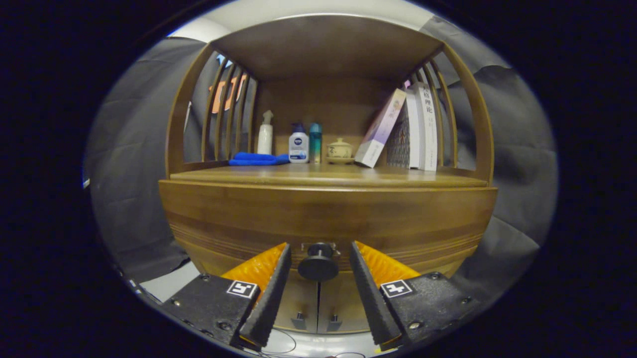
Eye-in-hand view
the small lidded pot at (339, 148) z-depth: 42 cm
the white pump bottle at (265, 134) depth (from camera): 46 cm
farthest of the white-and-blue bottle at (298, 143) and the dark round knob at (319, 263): the white-and-blue bottle
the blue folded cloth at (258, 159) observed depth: 37 cm
